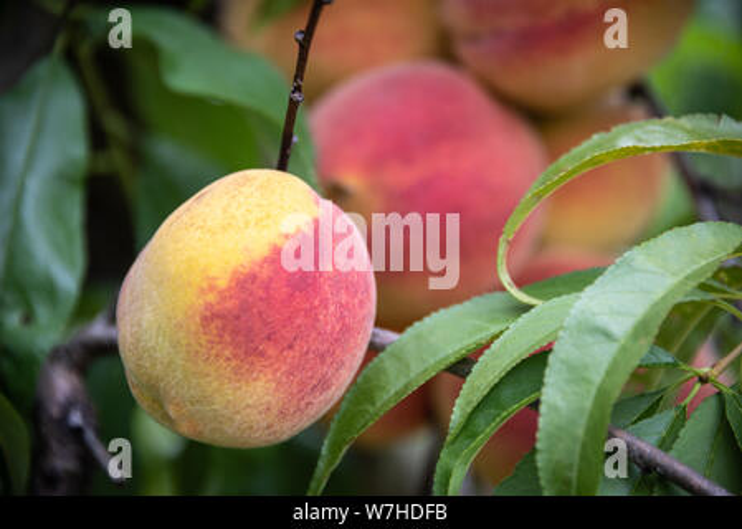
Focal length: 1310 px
The thin brown twig @ [633, 443] sits 33 centimetres from the camera.
Comparing how far the ripe peach @ [243, 313] and point [58, 382] are from the camera, the farther is point [58, 382].
In camera coordinates, point [566, 424] has a depth of 31 centimetres.
The vector from the ripe peach @ [243, 313] to point [566, 424] has a length of 8 centimetres.
From the lens, the green leaf @ [425, 361] is about 34 centimetres away.
From the viewpoint of this photo, point [716, 129] is 35 centimetres away.
The distance between the lens and point [197, 300] is 32 centimetres.
